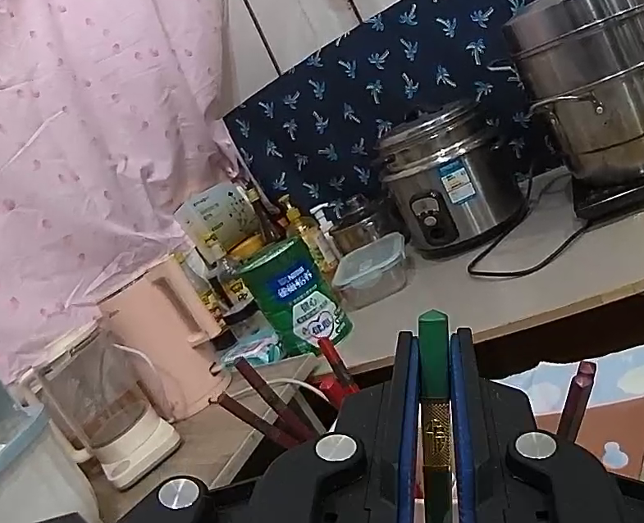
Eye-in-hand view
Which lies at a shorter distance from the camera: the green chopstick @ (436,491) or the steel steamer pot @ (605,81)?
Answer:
green chopstick
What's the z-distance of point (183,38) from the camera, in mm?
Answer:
1241
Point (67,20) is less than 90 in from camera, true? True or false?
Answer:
True.
